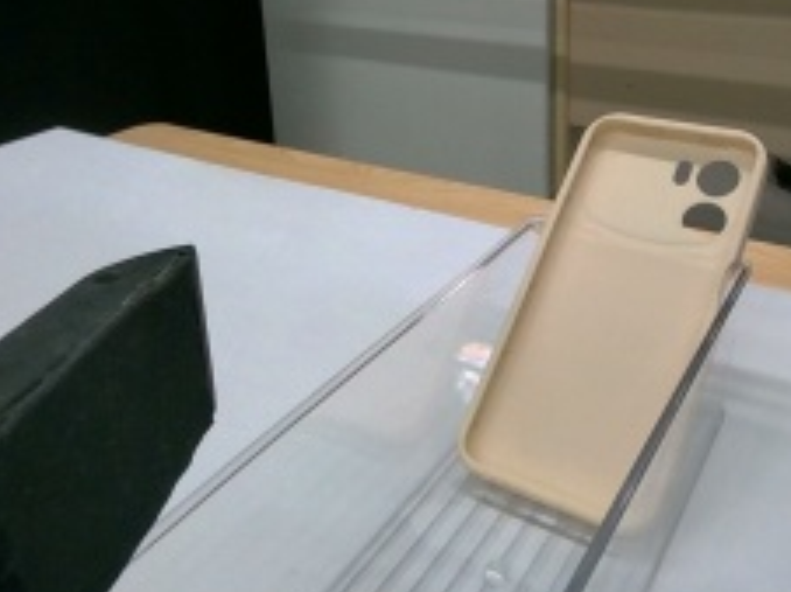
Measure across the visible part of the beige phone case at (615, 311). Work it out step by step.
True size ≈ 16.5 cm
Edges: (539, 498), (690, 128)
Size in pixels = √((690 − 539)² + (498 − 128)²) = 400 px
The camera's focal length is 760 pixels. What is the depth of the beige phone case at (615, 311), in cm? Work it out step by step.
Distance = focal length × true size / size in pixels = 760 × 16.5 / 400 = 31.4 cm
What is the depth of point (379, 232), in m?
0.499
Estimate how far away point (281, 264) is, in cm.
46.2
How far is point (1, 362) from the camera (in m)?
0.064
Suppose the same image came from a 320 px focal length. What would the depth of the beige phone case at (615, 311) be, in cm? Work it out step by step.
Distance = focal length × true size / size in pixels = 320 × 16.5 / 400 = 13.2 cm
